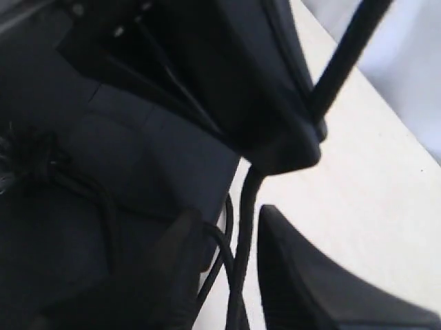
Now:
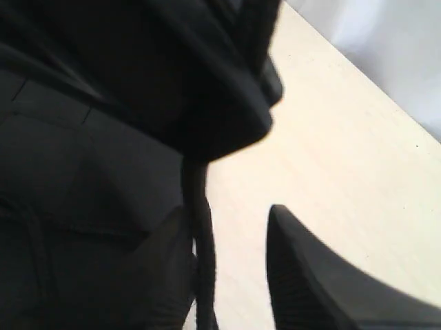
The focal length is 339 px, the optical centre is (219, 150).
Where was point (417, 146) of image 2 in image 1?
[422, 170]
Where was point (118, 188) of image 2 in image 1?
[167, 181]
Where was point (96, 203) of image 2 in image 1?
[150, 190]
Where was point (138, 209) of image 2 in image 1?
[182, 199]
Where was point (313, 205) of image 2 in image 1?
[320, 212]
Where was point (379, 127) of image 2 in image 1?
[388, 148]
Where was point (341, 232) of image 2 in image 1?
[342, 238]
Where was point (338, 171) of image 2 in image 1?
[346, 184]
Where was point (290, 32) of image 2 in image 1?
[318, 51]
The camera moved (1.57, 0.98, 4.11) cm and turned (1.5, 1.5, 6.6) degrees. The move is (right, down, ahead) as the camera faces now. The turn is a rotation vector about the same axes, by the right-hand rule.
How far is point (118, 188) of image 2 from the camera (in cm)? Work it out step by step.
Match in image 1: (167, 181)
Lens distortion: small
Corrected for the turn = (167, 181) rotated by (-1.5, -1.5, -6.6) degrees = (162, 196)
Disparity in x = 162 - 118 = 44 px
Pixels from centre = 162 - 219 = -57 px
Depth = (focal length * move right - pixels from centre * move ahead) / disparity = (339 * 1.57 - (-57) * 4.11) / 44 = (532.23 - (-234.27)) / 44 = 766.5 / 44 = 17.4 cm
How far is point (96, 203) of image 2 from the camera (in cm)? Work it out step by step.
Match in image 1: (150, 190)
Lens distortion: small
Corrected for the turn = (150, 190) rotated by (-1.5, -1.5, -6.6) degrees = (146, 208)
Disparity in x = 146 - 96 = 50 px
Pixels from centre = 146 - 219 = -73 px
Depth = (focal length * move right - pixels from centre * move ahead) / disparity = (339 * 1.57 - (-73) * 4.11) / 50 = (532.23 - (-300.03)) / 50 = 832.26 / 50 = 16.6 cm
